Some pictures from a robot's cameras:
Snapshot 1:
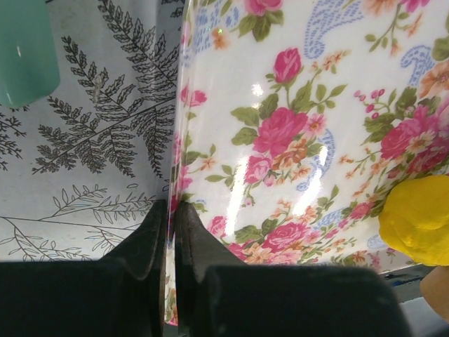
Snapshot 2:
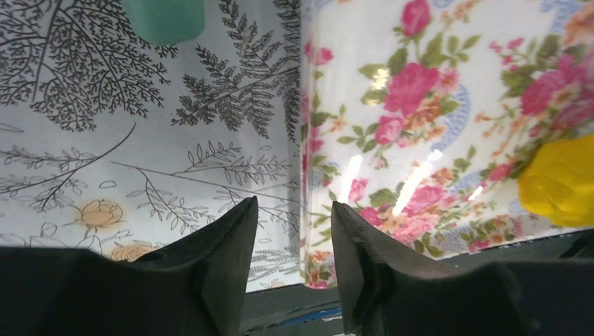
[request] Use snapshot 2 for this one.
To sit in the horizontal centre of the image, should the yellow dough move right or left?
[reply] left
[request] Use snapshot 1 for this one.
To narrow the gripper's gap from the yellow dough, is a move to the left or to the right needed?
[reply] right
